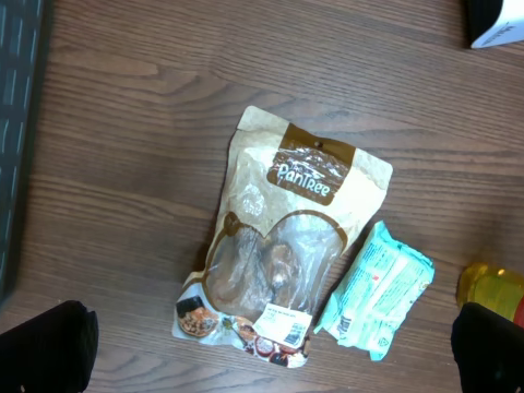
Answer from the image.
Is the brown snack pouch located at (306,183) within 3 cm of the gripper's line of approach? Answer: no
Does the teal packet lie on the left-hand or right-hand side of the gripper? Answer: That's right.
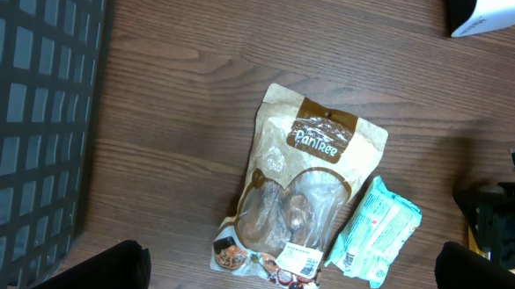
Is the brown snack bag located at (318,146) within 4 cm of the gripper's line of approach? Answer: no
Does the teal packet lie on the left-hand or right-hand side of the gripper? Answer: That's right.
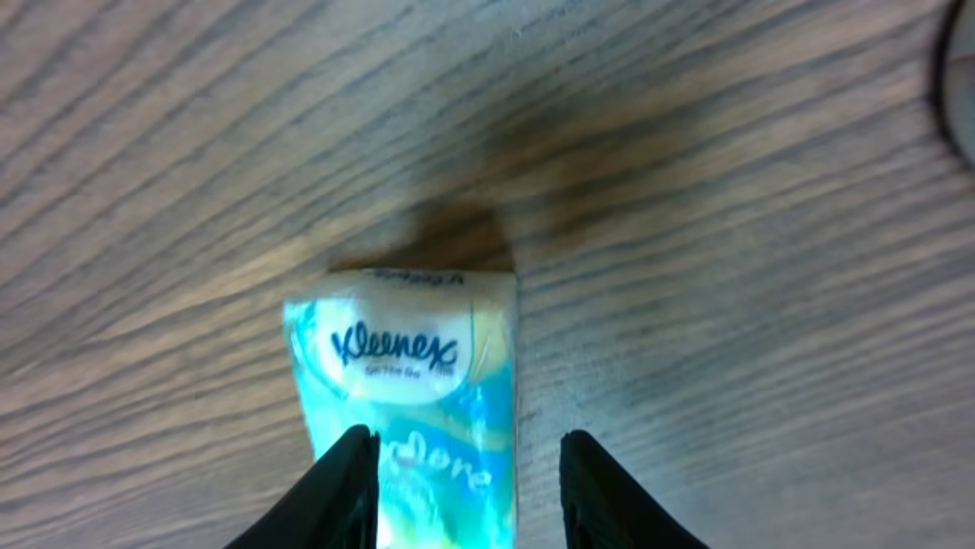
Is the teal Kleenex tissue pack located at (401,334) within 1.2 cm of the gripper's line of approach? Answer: no
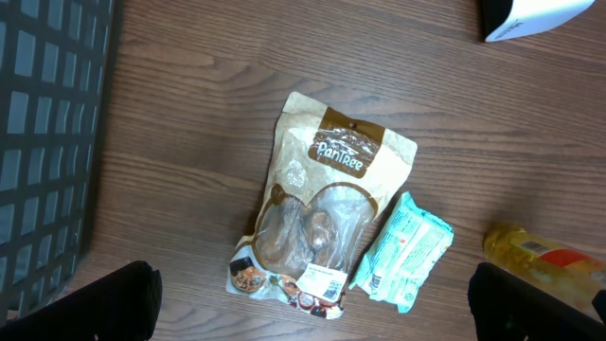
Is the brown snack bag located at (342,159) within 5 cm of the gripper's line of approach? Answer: no
